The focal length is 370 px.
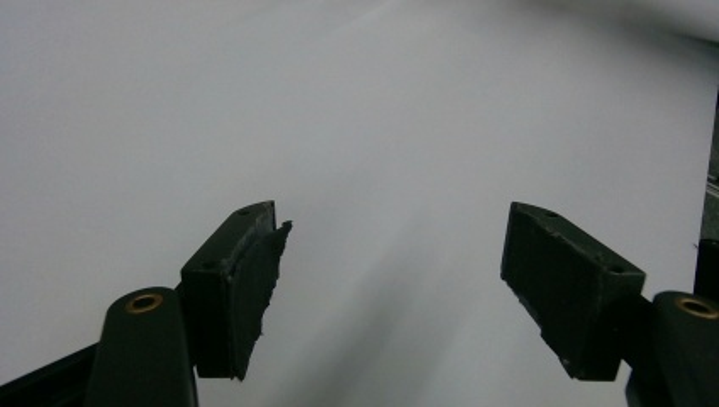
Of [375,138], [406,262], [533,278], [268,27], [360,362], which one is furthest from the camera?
[268,27]

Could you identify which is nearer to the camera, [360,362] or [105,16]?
[360,362]

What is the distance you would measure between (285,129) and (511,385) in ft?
0.591

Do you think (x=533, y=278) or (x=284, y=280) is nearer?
(x=533, y=278)

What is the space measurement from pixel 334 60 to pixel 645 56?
0.283 metres

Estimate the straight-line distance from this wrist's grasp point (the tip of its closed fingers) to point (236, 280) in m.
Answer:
0.054

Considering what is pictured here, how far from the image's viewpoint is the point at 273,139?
22.1 centimetres

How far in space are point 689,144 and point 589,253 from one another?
277 mm

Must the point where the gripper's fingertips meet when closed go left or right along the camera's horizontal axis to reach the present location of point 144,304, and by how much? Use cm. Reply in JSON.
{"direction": "left", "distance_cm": 5.0}

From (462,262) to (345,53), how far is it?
18.2 centimetres

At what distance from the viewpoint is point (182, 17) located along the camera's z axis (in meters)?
0.285

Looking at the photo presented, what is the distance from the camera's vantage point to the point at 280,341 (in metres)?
0.155

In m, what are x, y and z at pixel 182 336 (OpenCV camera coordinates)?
(-0.028, 0.021, 0.059)

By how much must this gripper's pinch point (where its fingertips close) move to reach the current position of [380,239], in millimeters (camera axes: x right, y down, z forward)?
(1, 11, 77)

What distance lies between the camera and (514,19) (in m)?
0.341

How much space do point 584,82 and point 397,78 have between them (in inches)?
6.16

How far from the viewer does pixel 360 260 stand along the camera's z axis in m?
0.182

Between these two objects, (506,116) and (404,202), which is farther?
(506,116)

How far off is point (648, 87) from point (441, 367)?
301mm

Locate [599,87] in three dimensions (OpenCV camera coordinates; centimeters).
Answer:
(19.3, -9.4, 29.4)

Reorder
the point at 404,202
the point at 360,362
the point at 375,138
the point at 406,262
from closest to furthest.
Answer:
1. the point at 360,362
2. the point at 406,262
3. the point at 404,202
4. the point at 375,138

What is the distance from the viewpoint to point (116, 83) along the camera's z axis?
0.234m

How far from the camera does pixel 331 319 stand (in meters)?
0.164

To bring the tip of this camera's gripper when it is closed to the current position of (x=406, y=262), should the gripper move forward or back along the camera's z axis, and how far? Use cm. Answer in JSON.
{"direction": "forward", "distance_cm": 7.1}

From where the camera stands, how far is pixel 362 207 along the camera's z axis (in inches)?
7.89

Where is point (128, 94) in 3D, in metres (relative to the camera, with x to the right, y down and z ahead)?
(-0.146, -0.069, 0.230)

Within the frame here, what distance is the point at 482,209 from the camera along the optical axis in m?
0.209
